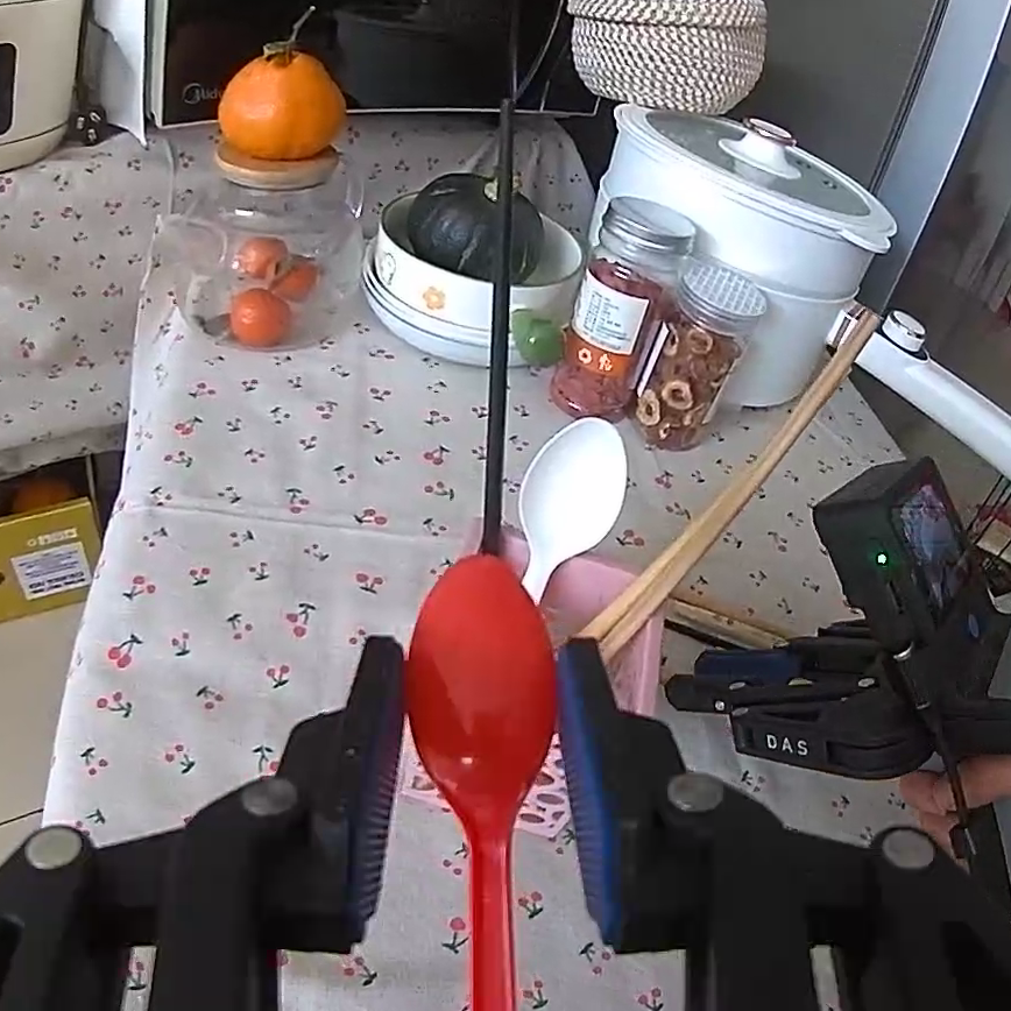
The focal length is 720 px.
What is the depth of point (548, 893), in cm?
25.5
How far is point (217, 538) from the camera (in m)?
0.35
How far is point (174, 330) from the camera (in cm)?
47.1
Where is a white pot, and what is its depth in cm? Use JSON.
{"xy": [784, 217], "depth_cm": 40.8}
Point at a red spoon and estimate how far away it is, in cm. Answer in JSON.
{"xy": [480, 664], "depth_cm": 12.4}
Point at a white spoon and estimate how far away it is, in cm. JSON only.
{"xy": [570, 486], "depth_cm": 25.1}
